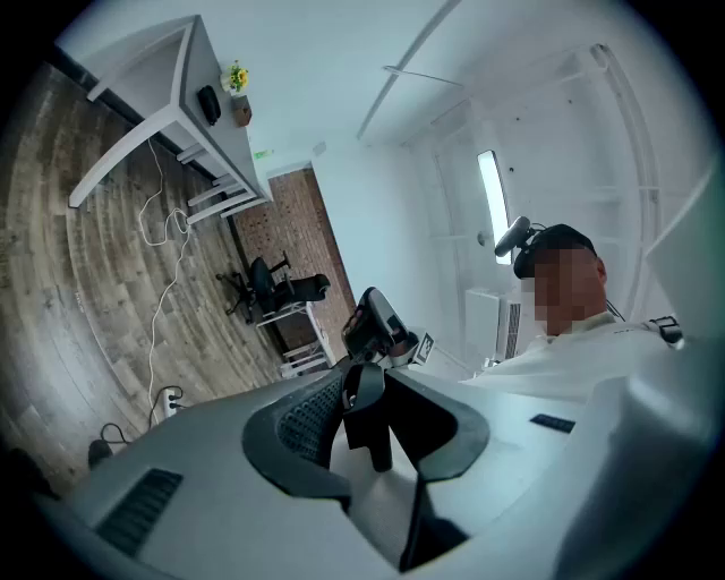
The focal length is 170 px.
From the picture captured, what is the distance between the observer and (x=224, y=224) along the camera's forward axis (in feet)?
6.392

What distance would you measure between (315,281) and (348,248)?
780 millimetres

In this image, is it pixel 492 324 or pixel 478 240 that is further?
pixel 492 324

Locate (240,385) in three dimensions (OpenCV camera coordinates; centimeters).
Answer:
(-110.1, 89.3, 128.2)

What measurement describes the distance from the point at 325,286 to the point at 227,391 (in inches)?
58.87

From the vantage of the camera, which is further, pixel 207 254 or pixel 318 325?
pixel 318 325

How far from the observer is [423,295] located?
123.02 inches

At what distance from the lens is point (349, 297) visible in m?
2.889

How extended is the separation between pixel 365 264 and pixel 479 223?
1.784m

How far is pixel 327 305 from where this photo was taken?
2.826m

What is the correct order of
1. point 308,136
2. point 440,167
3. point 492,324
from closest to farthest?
point 308,136, point 492,324, point 440,167

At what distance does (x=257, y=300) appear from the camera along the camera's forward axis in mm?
1909

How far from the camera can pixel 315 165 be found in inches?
82.77

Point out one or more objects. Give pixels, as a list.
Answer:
- glasses (365, 415)

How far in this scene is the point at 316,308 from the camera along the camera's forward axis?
2.781 m

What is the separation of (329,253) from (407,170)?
6.271ft

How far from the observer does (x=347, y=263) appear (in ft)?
8.511

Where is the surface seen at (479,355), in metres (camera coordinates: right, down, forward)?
(2.150, 1.173, 2.593)
